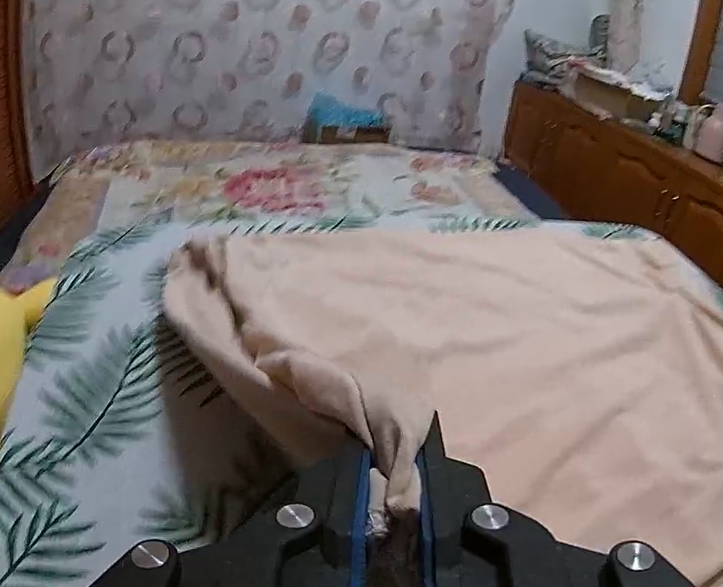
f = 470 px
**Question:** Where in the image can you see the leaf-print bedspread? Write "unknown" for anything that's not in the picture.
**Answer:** (100, 408)

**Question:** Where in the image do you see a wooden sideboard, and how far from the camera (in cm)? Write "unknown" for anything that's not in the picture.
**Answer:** (675, 194), 134.0 centimetres

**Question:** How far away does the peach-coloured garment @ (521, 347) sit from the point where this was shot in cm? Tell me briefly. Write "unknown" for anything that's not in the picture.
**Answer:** It's about 29.9 centimetres away.

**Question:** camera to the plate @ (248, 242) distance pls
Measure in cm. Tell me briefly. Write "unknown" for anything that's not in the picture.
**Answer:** unknown

